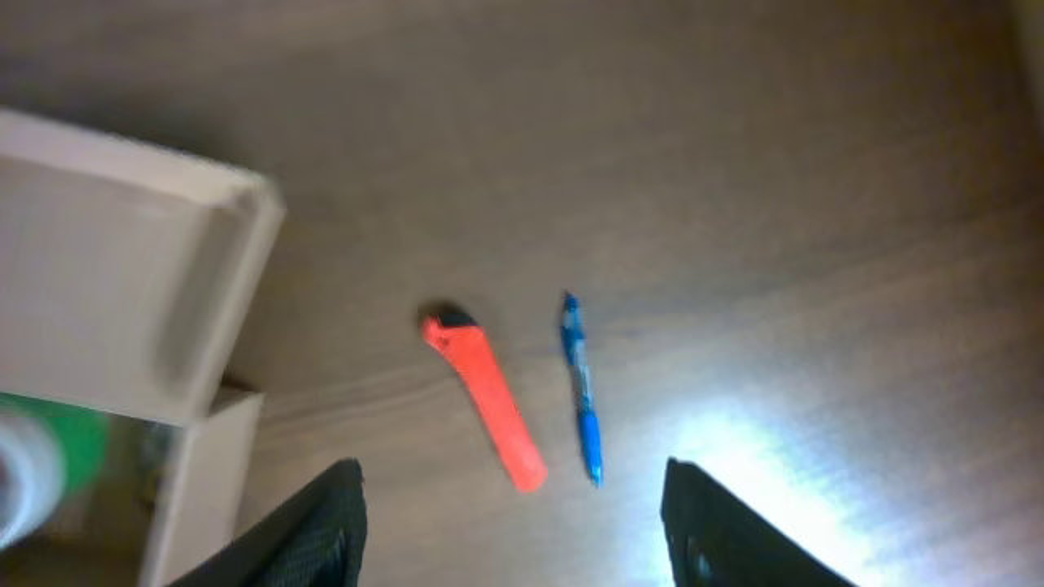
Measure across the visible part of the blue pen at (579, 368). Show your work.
Actual span ≈ 14.5 cm
Edge pixels: (566, 296), (600, 485)
Span in the image = sqrt((600 - 566)^2 + (485 - 296)^2) = 192 px
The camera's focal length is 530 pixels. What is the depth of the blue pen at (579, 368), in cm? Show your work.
Depth = focal length * actual span / span in the image = 530 * 14.5 / 192 = 40.0 cm
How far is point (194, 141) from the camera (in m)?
0.373
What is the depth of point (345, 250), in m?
0.384
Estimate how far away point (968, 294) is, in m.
0.433
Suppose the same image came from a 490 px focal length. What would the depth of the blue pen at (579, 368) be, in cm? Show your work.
Depth = focal length * actual span / span in the image = 490 * 14.5 / 192 = 37.0 cm
